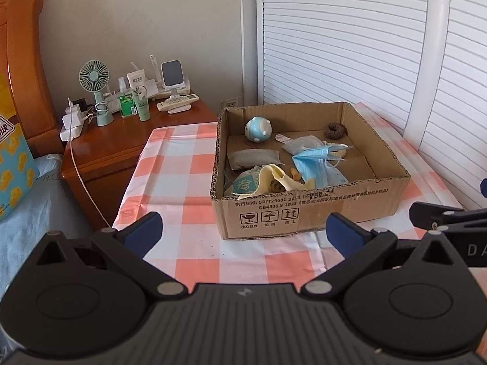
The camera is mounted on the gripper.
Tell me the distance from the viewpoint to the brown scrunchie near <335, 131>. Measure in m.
0.461 m.
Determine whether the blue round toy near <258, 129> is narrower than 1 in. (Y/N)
N.
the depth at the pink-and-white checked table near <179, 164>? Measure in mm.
443 mm.
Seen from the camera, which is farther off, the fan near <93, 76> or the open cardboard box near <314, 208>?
The fan.
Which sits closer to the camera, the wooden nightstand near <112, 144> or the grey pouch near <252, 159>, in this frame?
The grey pouch.
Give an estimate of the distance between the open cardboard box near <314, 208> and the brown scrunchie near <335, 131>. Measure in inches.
8.9 in.
